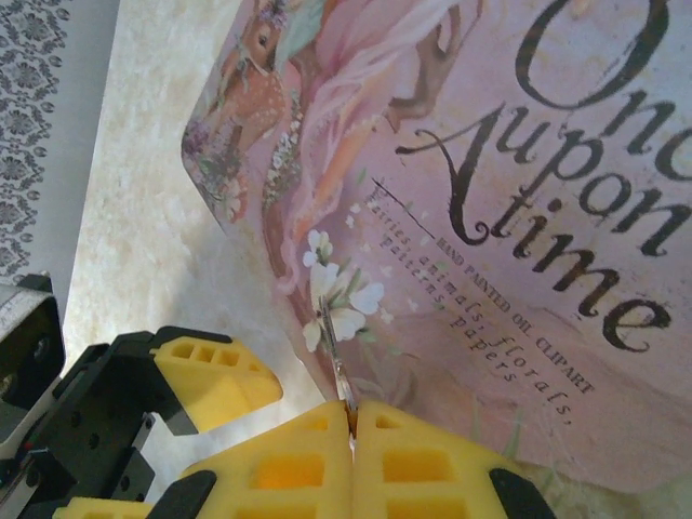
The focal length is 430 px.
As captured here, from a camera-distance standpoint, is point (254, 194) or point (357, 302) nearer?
point (357, 302)

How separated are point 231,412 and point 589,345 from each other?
0.19m

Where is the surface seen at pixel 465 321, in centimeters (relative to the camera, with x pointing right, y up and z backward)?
(2.7, -1.3, -9.8)

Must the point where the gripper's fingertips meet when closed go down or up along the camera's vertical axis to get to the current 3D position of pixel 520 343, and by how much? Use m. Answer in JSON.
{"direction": "up", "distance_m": 0.019}

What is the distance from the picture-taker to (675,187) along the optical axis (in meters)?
0.07

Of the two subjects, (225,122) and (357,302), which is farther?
(225,122)

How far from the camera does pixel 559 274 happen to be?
0.09 m

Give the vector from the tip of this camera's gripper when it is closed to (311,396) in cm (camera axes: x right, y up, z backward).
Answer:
(-2.1, -4.2, -15.5)

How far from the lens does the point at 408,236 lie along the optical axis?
0.362 feet

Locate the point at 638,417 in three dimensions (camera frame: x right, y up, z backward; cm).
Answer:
(5.2, -2.7, -7.4)

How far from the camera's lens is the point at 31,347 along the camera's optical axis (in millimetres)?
151

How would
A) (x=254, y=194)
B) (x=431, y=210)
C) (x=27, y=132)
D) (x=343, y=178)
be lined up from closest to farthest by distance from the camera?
(x=431, y=210) → (x=343, y=178) → (x=254, y=194) → (x=27, y=132)

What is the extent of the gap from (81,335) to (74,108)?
31.2cm

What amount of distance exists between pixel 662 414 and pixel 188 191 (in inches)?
14.24

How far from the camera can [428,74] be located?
0.11 m

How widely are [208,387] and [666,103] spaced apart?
0.21m

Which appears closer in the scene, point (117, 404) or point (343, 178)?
point (343, 178)

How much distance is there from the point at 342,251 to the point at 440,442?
0.216ft

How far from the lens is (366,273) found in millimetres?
119

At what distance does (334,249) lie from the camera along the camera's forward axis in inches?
5.02

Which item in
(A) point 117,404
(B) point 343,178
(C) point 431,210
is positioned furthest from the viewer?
(A) point 117,404

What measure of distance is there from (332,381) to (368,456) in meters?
0.06

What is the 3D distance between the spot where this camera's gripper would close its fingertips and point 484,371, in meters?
0.03

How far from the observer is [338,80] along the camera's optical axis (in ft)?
0.43

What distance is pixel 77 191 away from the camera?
1.994 feet

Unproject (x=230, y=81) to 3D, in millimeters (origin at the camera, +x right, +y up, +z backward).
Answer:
(-47, 74, -171)

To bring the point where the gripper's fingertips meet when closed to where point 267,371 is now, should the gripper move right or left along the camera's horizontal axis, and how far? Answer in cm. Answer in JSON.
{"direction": "left", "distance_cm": 4.0}
